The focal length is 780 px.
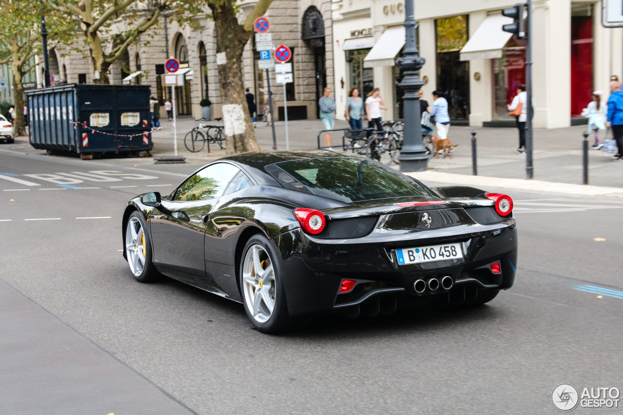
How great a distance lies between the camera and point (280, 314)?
16.6 ft

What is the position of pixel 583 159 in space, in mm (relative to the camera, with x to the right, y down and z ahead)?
(4925, -871, 14070)

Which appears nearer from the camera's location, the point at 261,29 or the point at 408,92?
the point at 408,92

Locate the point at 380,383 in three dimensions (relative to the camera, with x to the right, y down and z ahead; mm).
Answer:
(370, 947, 4184)

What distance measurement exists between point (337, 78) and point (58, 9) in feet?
42.4

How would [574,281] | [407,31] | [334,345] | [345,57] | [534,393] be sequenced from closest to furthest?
[534,393], [334,345], [574,281], [407,31], [345,57]

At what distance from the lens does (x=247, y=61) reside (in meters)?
43.1

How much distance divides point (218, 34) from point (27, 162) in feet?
25.4

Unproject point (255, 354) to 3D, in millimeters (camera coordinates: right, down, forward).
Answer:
(-346, 913, 4832)

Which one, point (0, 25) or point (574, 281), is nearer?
point (574, 281)

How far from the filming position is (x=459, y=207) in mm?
5242

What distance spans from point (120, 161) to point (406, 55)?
36.4 ft

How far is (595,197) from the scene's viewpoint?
42.2ft

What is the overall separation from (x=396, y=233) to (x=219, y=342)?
4.51ft

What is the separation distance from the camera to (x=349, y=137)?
800 inches

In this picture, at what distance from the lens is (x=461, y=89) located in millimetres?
29359

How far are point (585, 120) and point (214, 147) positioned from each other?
13.1 meters

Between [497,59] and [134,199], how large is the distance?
22.2 metres

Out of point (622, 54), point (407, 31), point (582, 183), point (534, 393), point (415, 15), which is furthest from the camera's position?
point (415, 15)

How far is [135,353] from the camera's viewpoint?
4949mm

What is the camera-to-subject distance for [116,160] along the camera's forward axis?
982 inches

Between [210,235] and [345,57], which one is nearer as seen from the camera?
[210,235]

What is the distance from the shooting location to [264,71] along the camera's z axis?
41.8 metres
